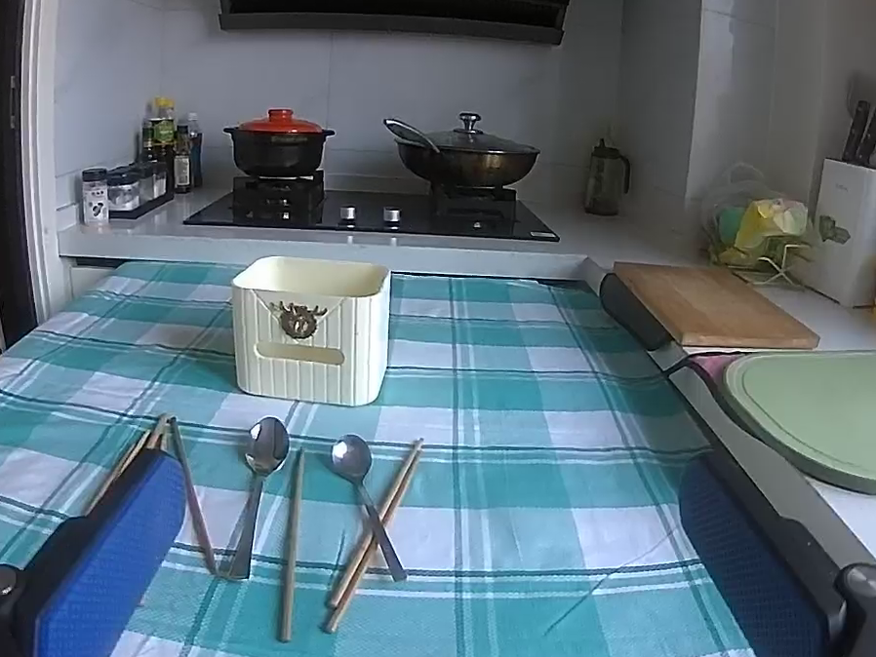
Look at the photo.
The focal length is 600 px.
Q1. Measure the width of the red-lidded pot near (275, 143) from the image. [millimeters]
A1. 206 millimeters.

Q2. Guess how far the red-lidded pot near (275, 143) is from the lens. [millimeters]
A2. 1236 millimeters.

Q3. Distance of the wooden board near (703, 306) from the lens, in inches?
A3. 30.4 inches.

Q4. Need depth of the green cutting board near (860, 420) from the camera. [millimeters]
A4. 469 millimeters.

